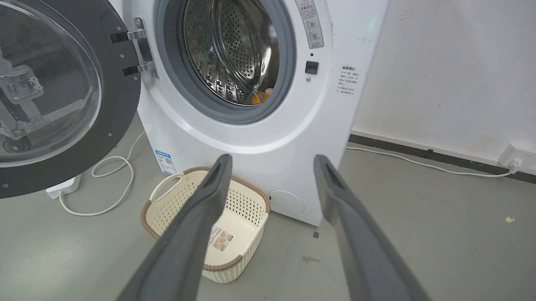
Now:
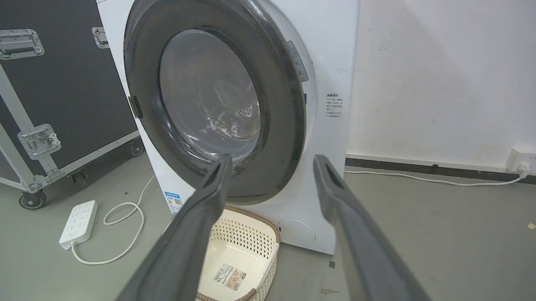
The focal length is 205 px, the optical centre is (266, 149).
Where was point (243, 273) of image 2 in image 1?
[231, 235]
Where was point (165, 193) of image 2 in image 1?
[155, 151]
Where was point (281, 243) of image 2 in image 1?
[270, 211]
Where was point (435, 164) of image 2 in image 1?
[430, 149]
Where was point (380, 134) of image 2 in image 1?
[382, 112]
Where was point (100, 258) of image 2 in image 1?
[88, 210]
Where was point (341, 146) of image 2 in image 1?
[347, 127]
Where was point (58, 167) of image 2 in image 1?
[42, 114]
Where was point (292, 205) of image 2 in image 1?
[285, 178]
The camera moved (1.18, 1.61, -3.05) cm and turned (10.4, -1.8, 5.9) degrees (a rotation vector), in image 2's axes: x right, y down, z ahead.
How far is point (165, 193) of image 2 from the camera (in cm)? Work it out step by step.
Match in image 1: (155, 151)
Lens distortion: small
Corrected for the turn = (155, 151) rotated by (-10.4, 1.8, -5.9) degrees = (163, 200)
Shift in y = 200 - 193 = 7 px, too small to triangulate
Depth by eye ≈ 75.4 cm
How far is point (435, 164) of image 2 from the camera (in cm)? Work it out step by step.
Match in image 1: (430, 149)
Lens distortion: small
Corrected for the turn = (430, 149) rotated by (-10.4, 1.8, -5.9) degrees = (443, 169)
Shift in x = 443 - 435 = 8 px, too small to triangulate
Depth by eye ≈ 87.8 cm
